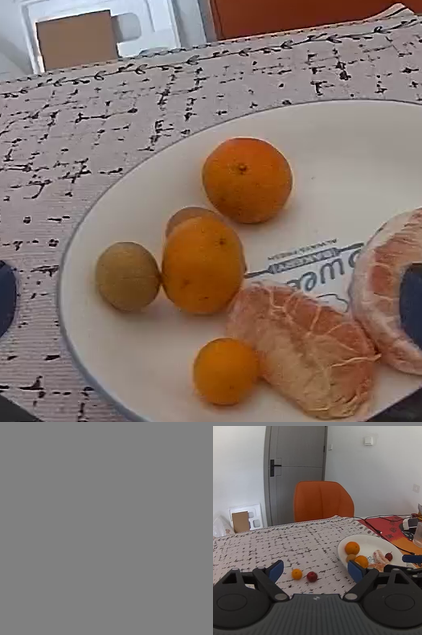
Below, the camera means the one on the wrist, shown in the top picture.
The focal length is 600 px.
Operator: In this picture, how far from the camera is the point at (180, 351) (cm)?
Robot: 23.4
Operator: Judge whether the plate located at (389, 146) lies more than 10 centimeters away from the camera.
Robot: yes
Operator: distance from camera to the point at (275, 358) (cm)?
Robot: 21.1
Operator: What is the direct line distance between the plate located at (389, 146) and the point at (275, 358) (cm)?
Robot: 13.3
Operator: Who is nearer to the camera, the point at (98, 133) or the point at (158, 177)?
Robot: point at (158, 177)
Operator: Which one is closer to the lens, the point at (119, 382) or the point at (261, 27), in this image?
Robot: point at (119, 382)
